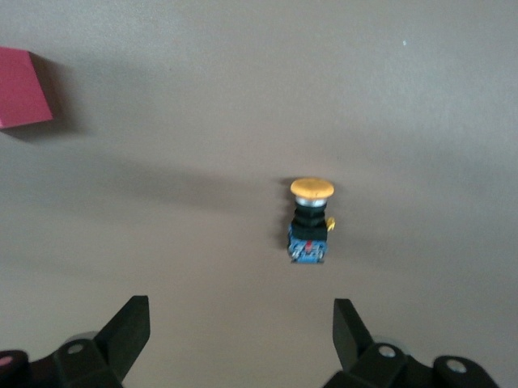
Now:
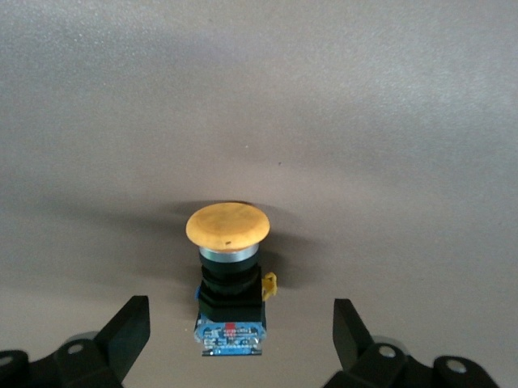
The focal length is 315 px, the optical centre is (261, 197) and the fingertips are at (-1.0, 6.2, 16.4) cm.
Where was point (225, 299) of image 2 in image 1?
[306, 227]
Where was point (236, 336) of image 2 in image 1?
[311, 251]
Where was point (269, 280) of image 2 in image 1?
[330, 220]
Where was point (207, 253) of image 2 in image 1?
[298, 200]
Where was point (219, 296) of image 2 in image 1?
[303, 225]
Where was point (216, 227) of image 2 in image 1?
[304, 187]
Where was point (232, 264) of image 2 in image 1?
[312, 207]
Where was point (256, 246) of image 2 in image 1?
[325, 200]
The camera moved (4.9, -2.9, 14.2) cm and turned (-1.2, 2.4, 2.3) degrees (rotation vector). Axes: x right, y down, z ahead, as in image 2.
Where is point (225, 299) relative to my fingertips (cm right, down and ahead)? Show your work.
Same point in image 1: (306, 227)
Lens distortion: small
Corrected for the turn = (306, 227) rotated by (1.2, -2.4, -2.3) degrees = (294, 219)
Parallax in y = 219 - 299 = -80 px
Pixels from centre = 219 - 197 = 22 px
Depth = (focal length * move down - pixels from centre * move ahead) / parallax = (315 * (-2.9) - 22 * 14.2) / (-80) = (-913.5 - 312.4) / (-80) = -1225.9 / (-80) = 15.3 cm
Right of the camera = (x - centre x) * depth / focal length = (225 - 261) * 15.3 / 315 = -1.7 cm
Down from the camera = (y - centre y) * depth / focal length = (299 - 197) * 15.3 / 315 = 5.0 cm
From the fingertips = (right, down, depth) - fingertips = (-1.7, 5.0, 15.3) - (-1.0, 6.2, 16.4) = (-0.7, -1.2, -1.1) cm
Between the fingers? maybe
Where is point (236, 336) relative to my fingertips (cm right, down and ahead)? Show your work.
Same point in image 1: (311, 251)
Lens distortion: small
Corrected for the turn = (311, 251) rotated by (1.2, -2.4, -2.3) degrees = (299, 242)
Parallax in y = 242 - 336 = -94 px
Pixels from centre = 242 - 197 = 45 px
Depth = (focal length * move down - pixels from centre * move ahead) / parallax = (315 * (-2.9) - 45 * 14.2) / (-94) = (-913.5 - 639) / (-94) = -1552.5 / (-94) = 16.5 cm
Right of the camera = (x - centre x) * depth / focal length = (236 - 261) * 16.5 / 315 = -1.3 cm
Down from the camera = (y - centre y) * depth / focal length = (336 - 197) * 16.5 / 315 = 7.3 cm
From the fingertips = (right, down, depth) - fingertips = (-1.3, 7.3, 16.5) - (-1.0, 6.2, 16.4) = (-0.3, 1.1, 0.1) cm
Between the fingers? maybe
